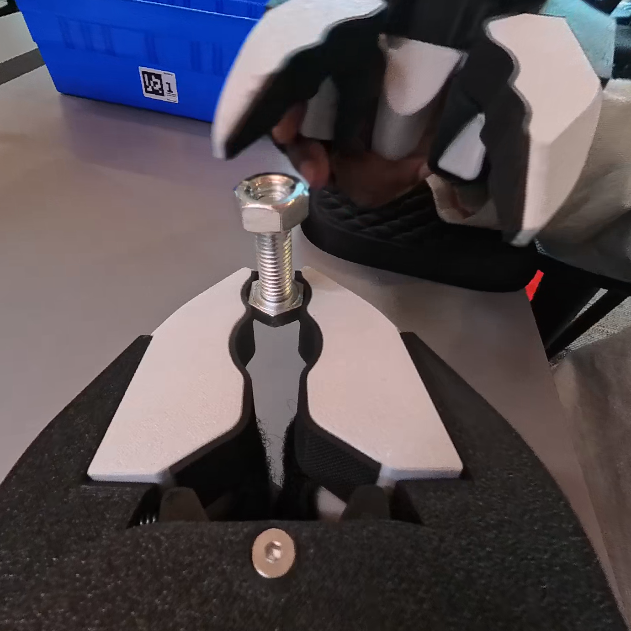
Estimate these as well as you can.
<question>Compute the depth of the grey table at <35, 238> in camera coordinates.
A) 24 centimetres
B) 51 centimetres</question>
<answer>A</answer>
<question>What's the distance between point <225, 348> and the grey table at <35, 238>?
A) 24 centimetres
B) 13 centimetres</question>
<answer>A</answer>
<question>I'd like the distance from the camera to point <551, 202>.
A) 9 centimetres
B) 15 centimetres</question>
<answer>A</answer>
